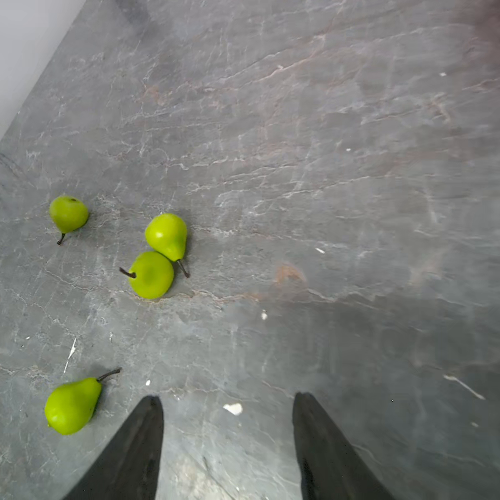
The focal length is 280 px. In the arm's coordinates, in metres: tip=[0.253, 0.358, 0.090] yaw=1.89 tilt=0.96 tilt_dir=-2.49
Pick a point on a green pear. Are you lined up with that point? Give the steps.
Green pear: pixel (66, 209)
Spot straight below the gripper: (282, 397)
Gap right in the picture ≈ -0.180 m
Gap up in the picture ≈ 0.145 m
Picture right, in the arm's axes = (cos(yaw), sin(yaw)) = (cos(1.89), sin(1.89)) = (-0.314, 0.949)
Picture up, in the arm's axes = (-sin(yaw), cos(yaw)) = (-0.949, -0.314)
Move = gap right × picture right + gap up × picture up = -0.180 × (-0.314, 0.949) + 0.145 × (-0.949, -0.314) = (-0.081, -0.216) m
New position = tip + move = (0.253, 0.358) + (-0.081, -0.216) = (0.172, 0.142) m
Distance to move = √((-0.081)² + (-0.216)²) = 0.231 m
Lined up (within 0.02 m)? 0.231 ≥ 0.02, so no
